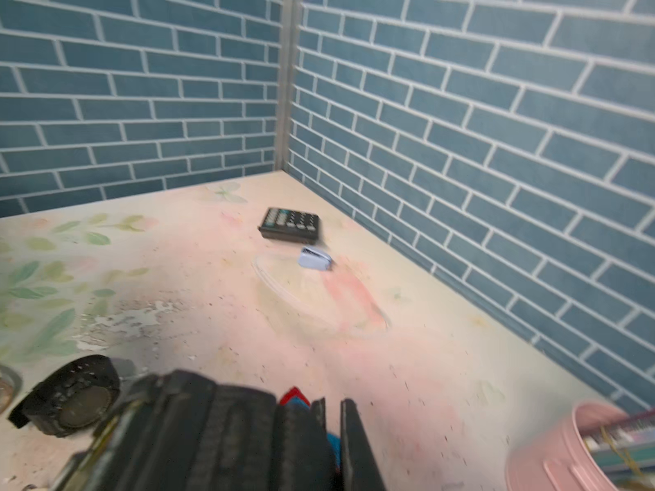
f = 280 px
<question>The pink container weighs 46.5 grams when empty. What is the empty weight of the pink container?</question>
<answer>46.5 grams</answer>
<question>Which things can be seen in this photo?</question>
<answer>A floral-patterned table, a dark device with rows of buttons, a small pale blue object, a round black object, a pink container holding some items, brick-patterned walls, and part of a black gripper.</answer>
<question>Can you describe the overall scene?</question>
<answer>A pale table with a faded floral pattern and worn patches sits in a corner between two walls with a blue brick pattern. A few small objects rest on it, with a pink container at the lower right. A dark gripper reaches in from the bottom edge.</answer>
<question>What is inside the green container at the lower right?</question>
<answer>The container there is pink, not green; it holds several thin items.</answer>
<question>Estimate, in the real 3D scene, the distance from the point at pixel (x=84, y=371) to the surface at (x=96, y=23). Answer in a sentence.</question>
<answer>distance from the point at pixel (x=84, y=371) to the surface at (x=96, y=23) is roughly 54.3 cm</answer>
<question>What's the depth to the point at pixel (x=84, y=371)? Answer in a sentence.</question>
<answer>The camera is separated from the point at pixel (x=84, y=371) by 28.4 cm.</answer>
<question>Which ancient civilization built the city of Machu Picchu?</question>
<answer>The Inca civilization built Machu Picchu.</answer>
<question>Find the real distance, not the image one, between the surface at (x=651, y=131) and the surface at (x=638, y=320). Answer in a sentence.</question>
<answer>In the real scene, the surface at (x=651, y=131) and the surface at (x=638, y=320) are separated by 24.6 cm, point to point.</answer>
